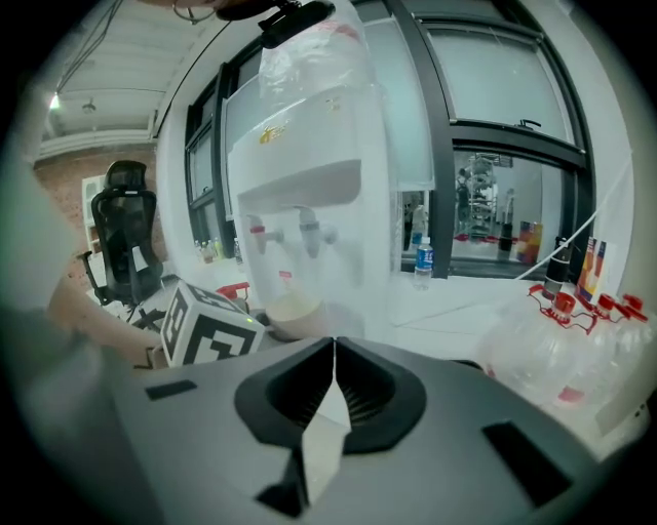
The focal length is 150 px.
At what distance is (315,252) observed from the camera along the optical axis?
20.2 centimetres

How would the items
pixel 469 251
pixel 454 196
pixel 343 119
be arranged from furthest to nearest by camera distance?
pixel 469 251 > pixel 454 196 > pixel 343 119

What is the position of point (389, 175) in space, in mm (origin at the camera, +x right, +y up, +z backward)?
(65, 97, -156)

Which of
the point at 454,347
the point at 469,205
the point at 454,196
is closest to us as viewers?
the point at 454,347

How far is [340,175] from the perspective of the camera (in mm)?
171

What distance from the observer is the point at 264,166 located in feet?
0.658

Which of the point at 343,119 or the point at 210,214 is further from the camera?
the point at 210,214

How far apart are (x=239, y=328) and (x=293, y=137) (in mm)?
227

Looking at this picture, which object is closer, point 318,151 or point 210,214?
point 318,151

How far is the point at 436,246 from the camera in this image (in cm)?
59.6

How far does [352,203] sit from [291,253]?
142 mm

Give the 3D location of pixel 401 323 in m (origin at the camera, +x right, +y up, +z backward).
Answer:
(0.207, -0.183, -0.423)

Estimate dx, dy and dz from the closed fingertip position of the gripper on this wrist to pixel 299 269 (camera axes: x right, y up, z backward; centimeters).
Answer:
(-5.1, 4.0, -16.4)

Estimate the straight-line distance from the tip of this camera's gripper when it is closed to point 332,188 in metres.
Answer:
0.170

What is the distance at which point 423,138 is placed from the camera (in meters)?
0.543

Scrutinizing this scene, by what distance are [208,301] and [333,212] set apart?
179 mm

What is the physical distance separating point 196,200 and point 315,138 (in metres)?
2.129

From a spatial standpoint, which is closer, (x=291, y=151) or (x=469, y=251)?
(x=291, y=151)

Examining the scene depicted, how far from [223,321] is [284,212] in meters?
0.191

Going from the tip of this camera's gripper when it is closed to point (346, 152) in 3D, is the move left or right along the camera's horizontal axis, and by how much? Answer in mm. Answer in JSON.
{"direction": "right", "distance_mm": 23}

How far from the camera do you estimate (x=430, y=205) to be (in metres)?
0.669

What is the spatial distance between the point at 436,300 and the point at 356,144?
55.3 centimetres

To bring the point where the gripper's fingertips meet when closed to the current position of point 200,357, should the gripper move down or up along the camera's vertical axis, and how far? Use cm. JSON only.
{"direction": "down", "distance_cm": 2.8}

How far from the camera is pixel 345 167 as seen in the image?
15.9 centimetres

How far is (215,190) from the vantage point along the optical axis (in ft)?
3.708

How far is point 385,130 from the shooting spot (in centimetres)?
13.8

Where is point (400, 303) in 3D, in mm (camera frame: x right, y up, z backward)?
(241, -144, -512)
